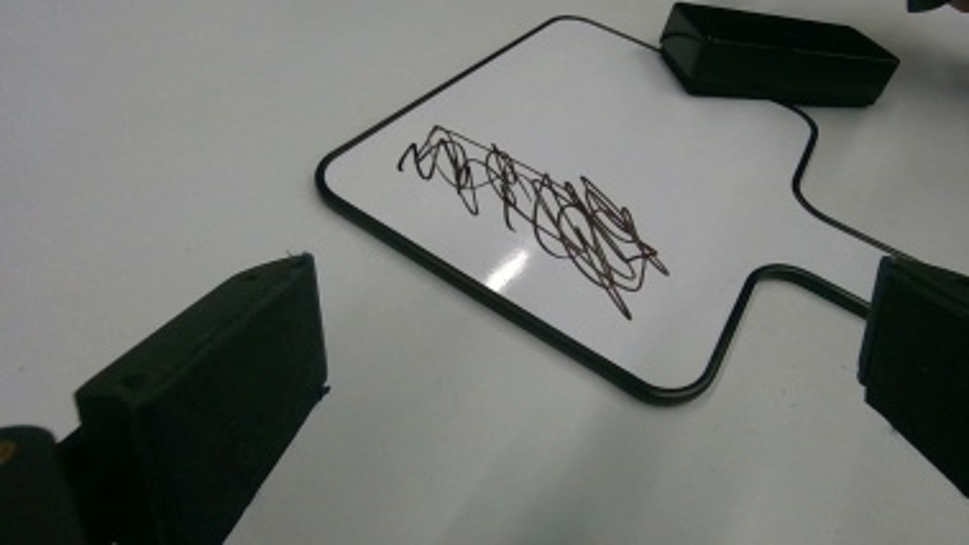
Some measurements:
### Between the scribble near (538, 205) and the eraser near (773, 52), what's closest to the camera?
the scribble

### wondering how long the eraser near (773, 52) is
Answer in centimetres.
12.7cm

